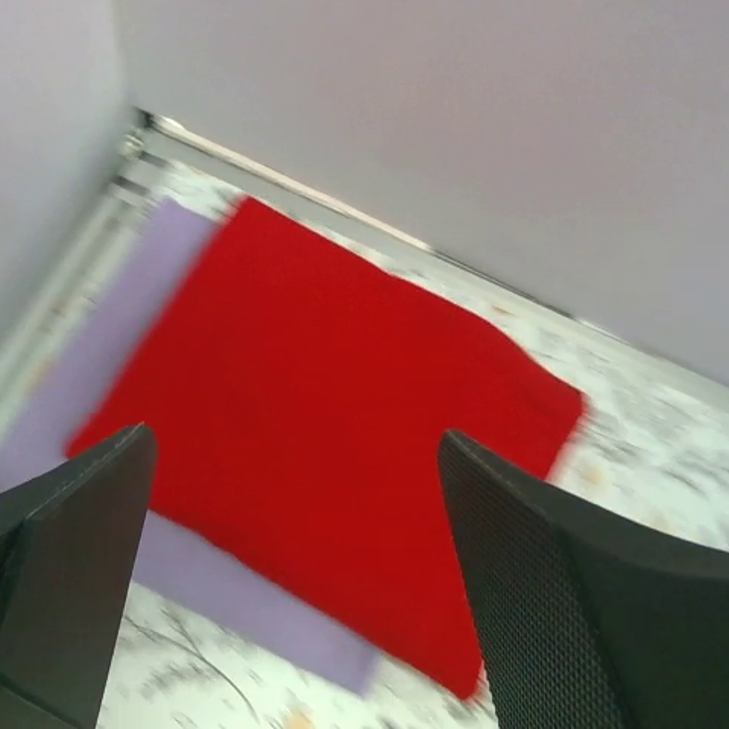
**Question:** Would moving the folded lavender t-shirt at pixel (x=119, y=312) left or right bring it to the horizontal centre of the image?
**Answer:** right

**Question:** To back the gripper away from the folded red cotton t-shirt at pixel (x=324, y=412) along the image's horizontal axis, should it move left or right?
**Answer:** left

